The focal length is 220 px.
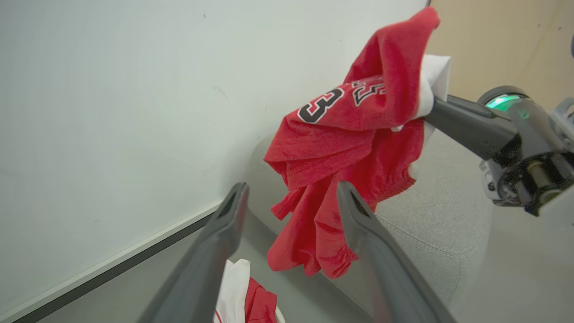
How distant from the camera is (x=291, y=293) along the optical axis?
603mm

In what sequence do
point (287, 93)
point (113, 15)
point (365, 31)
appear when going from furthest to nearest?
point (365, 31) → point (287, 93) → point (113, 15)

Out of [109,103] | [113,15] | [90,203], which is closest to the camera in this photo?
[113,15]

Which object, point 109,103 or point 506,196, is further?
point 109,103

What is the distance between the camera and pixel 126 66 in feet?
1.36

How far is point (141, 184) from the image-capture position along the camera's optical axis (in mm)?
540

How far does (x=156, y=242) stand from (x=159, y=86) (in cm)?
43.9

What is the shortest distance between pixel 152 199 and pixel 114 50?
35.6 cm

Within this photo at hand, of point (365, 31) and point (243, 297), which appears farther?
point (365, 31)

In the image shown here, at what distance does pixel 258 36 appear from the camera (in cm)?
59.5

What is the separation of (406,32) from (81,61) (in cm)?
50.6

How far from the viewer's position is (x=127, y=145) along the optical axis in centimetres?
48.0

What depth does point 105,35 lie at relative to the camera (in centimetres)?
37.3

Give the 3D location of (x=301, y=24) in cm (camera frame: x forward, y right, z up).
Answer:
(68.4, 4.8, 46.5)

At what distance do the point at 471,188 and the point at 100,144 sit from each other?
0.78 metres

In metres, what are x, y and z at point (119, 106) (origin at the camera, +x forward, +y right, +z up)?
(0.438, -0.341, 0.133)

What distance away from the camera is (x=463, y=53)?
1246 mm

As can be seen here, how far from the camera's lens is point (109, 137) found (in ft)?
1.47

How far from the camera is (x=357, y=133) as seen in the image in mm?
141

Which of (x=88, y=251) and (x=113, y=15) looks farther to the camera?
(x=88, y=251)

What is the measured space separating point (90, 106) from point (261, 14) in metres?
0.46

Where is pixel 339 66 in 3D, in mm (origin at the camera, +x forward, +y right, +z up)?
(931, 227, 448)

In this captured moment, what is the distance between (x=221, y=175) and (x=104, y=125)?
348 millimetres
